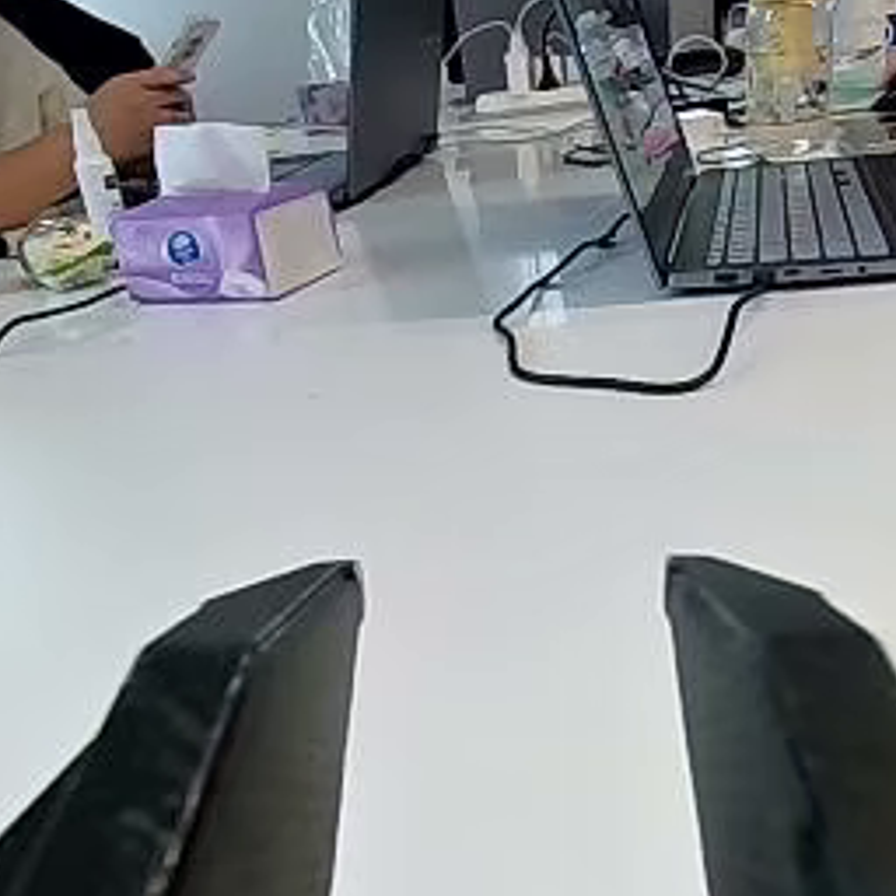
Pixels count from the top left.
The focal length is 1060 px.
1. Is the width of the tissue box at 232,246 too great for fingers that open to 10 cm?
No.
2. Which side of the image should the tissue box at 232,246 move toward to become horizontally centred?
right
